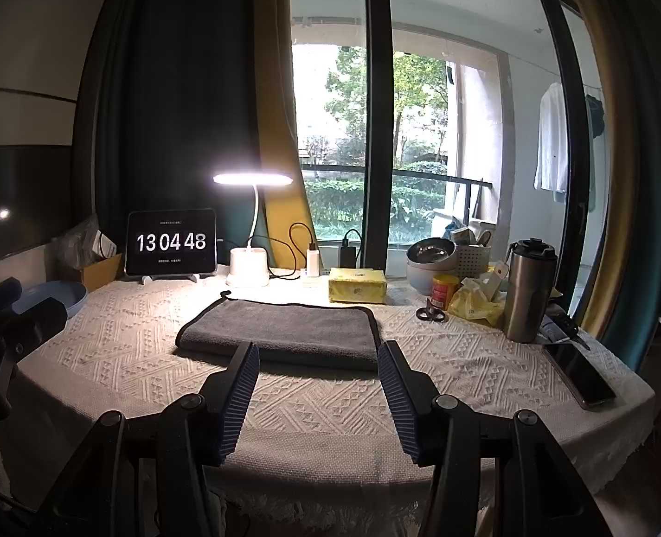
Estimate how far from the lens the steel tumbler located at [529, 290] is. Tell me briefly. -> About 0.38 metres.
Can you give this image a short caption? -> Two robot grippers facing a folded towel
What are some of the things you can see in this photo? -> There is a lit lamp, a digital clock display, a folded grey cloth, a yellow box, scissors, a steel tumbler and a phone, with two black gripper arms in front.
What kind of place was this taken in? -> It was taken indoors, beside a large glass window or door with curtains and greenery outside.
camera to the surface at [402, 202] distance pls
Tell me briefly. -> Its depth is about 2.65 metres.
